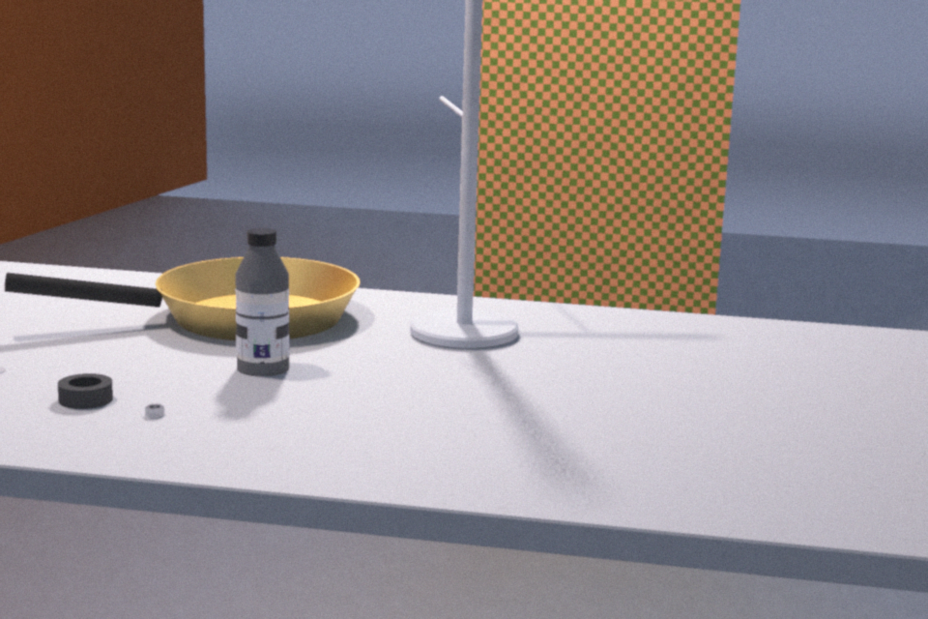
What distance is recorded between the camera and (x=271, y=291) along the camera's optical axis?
4.740ft

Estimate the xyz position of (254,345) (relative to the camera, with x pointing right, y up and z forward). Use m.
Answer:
(-0.217, -0.038, 1.458)

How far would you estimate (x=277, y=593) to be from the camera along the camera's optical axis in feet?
8.802

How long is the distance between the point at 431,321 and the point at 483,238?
187.5 cm

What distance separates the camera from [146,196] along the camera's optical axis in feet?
20.298

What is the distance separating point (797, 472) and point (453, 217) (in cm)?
479.3

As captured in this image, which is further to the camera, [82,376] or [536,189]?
[536,189]

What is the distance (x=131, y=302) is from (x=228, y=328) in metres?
0.123

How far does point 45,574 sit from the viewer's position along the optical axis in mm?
2728

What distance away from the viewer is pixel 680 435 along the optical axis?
4.384 feet

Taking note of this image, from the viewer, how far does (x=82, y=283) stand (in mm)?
1578

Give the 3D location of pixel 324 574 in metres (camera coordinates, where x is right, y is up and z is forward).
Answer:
(-0.275, -0.522, 2.762)

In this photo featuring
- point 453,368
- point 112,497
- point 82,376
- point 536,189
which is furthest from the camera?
point 536,189

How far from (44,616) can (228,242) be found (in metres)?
2.990

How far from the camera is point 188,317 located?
5.209 ft

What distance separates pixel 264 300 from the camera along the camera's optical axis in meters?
1.445

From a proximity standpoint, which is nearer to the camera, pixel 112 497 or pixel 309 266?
pixel 112 497
